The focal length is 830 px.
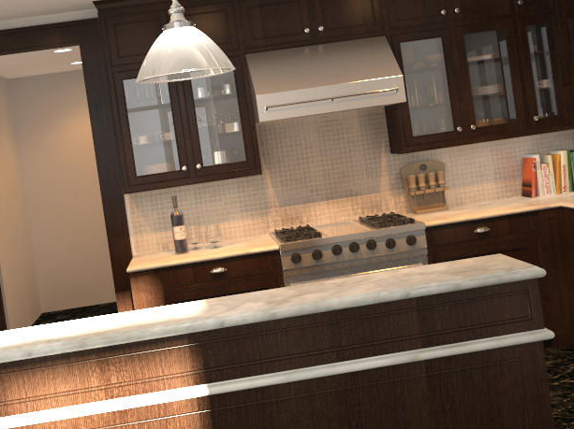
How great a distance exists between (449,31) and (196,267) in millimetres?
2276

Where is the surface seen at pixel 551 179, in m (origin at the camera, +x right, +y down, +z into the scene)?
(1.80, -0.24, 5.73)

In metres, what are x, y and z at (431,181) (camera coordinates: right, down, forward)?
(0.98, -0.23, 5.70)

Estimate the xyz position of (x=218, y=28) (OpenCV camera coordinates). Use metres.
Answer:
(-0.44, -1.21, 5.27)

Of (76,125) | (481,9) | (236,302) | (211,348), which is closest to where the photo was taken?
(211,348)

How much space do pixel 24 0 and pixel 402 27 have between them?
2.40 meters

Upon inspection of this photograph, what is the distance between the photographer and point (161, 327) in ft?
7.71

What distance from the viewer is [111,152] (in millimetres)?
5535

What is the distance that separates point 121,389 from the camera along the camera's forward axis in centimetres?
236

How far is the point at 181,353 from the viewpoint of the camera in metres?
2.38

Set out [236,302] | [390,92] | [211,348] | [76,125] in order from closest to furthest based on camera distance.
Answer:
1. [211,348]
2. [236,302]
3. [390,92]
4. [76,125]

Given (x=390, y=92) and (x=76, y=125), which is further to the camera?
(x=76, y=125)

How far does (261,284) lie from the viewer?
16.8 feet

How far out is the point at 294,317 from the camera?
7.88 feet

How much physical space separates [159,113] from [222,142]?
45 cm

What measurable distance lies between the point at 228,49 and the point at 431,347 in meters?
3.27

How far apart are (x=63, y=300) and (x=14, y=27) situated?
14.2 feet

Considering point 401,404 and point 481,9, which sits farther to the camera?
point 481,9

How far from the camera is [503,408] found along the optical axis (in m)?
2.51

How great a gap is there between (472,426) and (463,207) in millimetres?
3324

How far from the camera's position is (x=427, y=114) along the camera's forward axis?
5.48 metres

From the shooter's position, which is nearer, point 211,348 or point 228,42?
point 211,348

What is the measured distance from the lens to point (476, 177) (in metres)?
5.86
